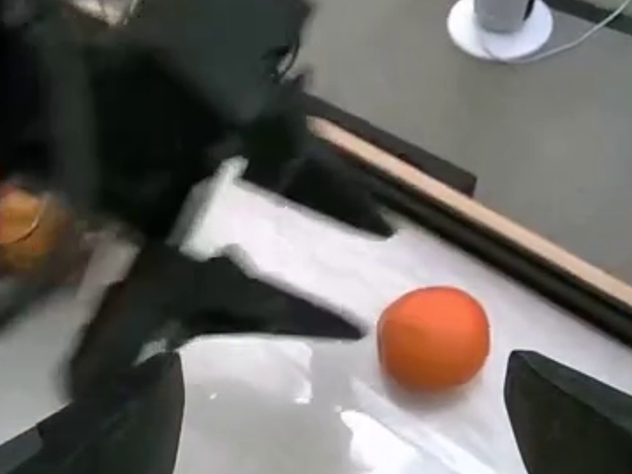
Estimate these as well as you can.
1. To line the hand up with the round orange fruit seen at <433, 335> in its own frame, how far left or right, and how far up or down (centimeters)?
8.4 cm to the right; 11.3 cm down
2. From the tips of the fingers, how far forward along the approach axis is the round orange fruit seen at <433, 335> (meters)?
0.252 m
